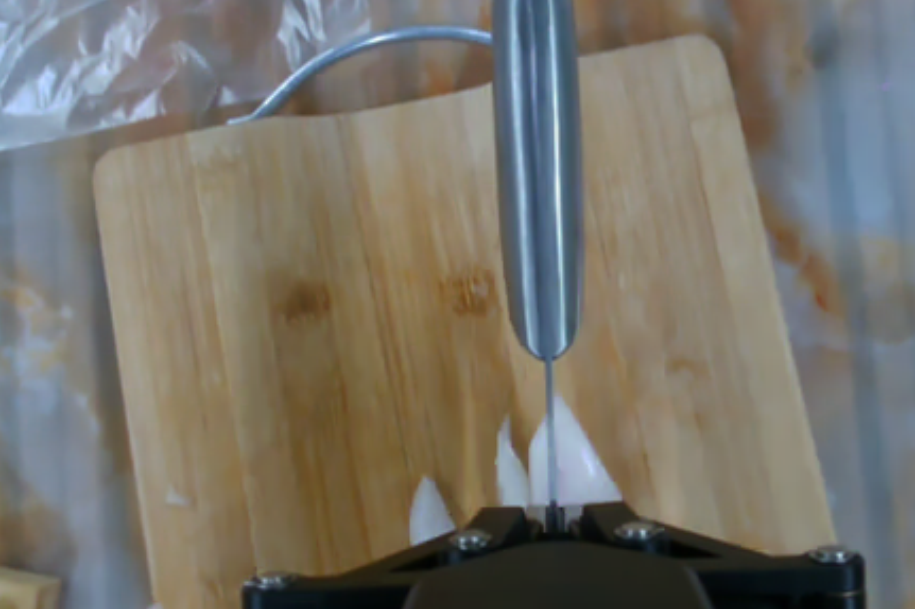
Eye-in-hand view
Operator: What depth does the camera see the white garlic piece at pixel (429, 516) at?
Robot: 33.2 centimetres
